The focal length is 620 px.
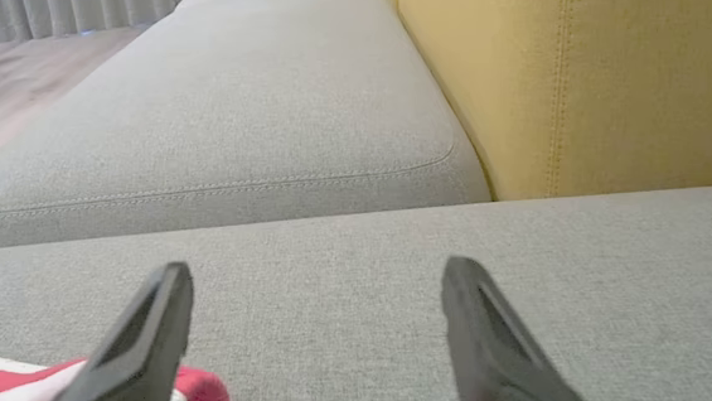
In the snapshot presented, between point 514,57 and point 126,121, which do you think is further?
point 126,121

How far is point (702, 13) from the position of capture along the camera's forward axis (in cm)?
46.2

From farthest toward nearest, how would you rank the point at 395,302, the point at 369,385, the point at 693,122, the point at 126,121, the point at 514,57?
the point at 126,121 → the point at 514,57 → the point at 693,122 → the point at 395,302 → the point at 369,385

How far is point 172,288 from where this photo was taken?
0.319ft

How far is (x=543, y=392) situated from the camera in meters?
0.078

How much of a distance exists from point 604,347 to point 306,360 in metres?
0.124

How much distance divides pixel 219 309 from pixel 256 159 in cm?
30.1

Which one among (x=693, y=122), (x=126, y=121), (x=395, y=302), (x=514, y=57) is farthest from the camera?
(x=126, y=121)

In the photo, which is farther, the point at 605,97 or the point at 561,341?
the point at 605,97

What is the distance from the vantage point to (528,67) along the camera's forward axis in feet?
1.738

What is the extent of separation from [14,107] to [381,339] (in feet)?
7.687

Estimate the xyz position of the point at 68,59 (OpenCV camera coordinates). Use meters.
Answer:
(-1.369, -0.671, 2.892)

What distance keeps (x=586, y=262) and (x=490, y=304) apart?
250 millimetres

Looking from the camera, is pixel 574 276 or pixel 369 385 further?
pixel 574 276

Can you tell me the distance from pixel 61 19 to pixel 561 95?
3.754m

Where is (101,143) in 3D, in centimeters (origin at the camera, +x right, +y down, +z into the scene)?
(-26.5, -6.0, 63.1)

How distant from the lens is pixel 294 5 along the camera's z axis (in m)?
1.214

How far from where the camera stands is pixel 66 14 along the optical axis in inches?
140.97

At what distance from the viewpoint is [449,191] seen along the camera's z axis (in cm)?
59.0

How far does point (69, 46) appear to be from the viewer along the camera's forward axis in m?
3.266

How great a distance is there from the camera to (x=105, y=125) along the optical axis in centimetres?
66.3

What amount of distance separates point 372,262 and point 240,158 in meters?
0.289

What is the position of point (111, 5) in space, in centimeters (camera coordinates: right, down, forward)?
(-142.9, -113.9, 357.8)
